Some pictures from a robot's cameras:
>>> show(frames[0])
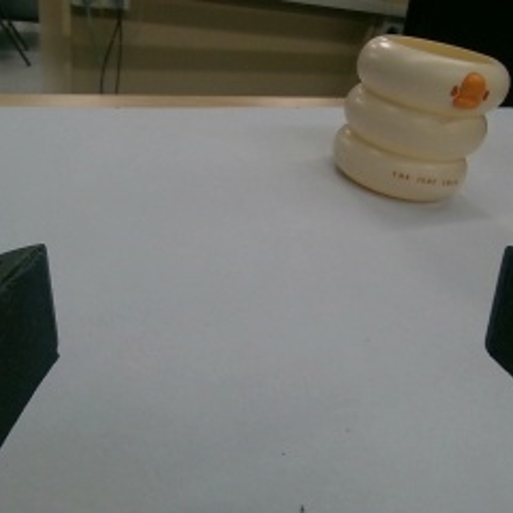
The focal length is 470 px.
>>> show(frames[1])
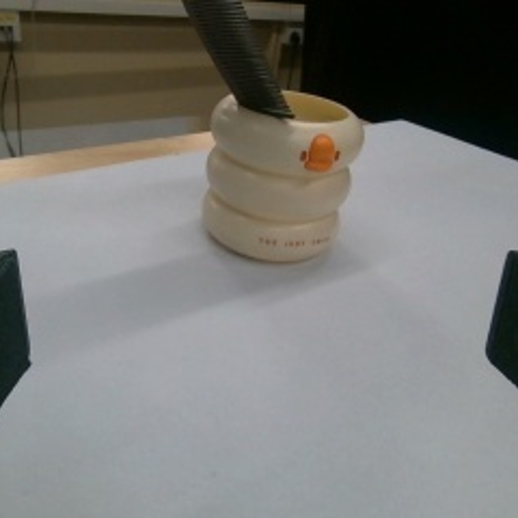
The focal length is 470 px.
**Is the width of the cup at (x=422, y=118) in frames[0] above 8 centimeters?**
Yes

